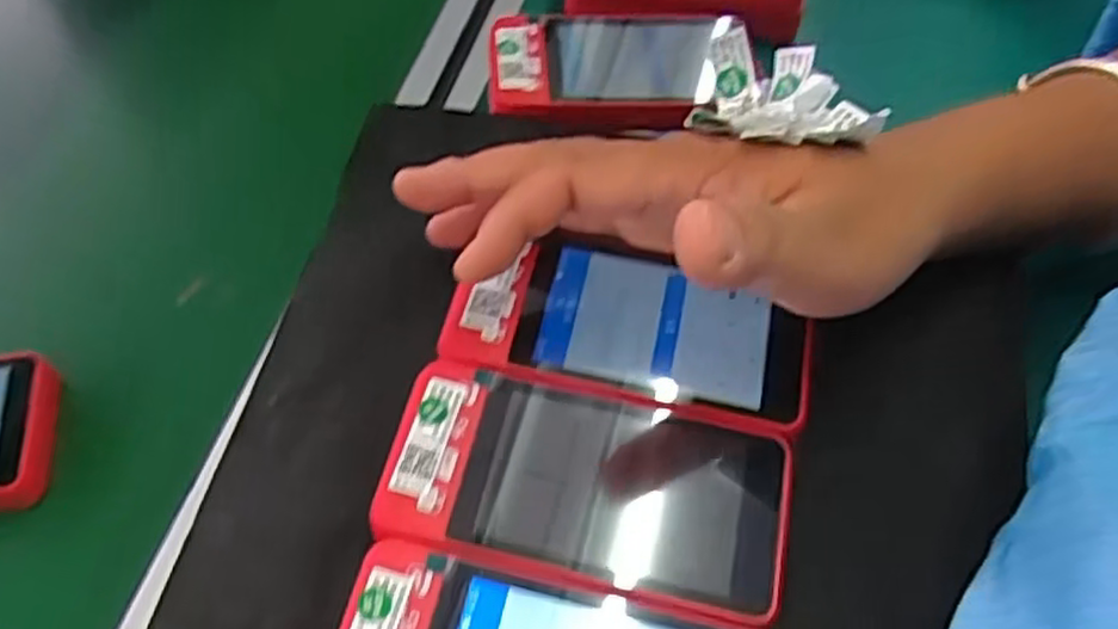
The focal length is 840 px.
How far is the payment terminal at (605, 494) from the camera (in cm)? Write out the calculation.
Edge pixels: (391, 448), (787, 539)
True size ≈ 12.6 cm
Size in the image = √((787 - 391)² + (539 - 448)²) = 406 px
Depth = focal length · true size / size in the image = 840 · 12.6 / 406 = 26.1 cm
